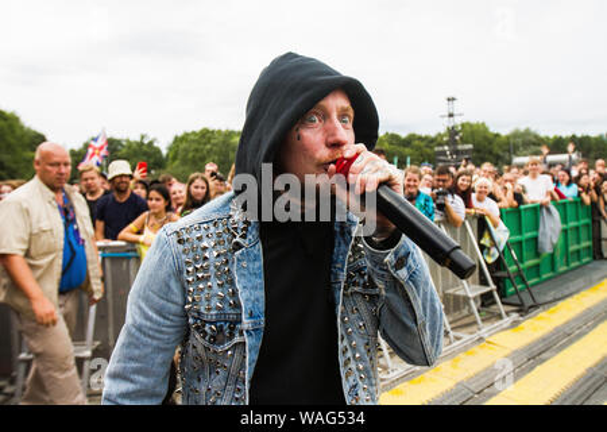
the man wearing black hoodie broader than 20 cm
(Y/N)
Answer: Y
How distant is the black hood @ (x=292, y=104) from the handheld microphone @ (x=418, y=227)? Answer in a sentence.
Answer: They're about 27.5 cm apart.
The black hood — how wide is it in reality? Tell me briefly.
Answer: 20.9 cm
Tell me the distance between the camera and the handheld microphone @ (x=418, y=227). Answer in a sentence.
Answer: The camera is 90.9 cm from the handheld microphone @ (x=418, y=227).
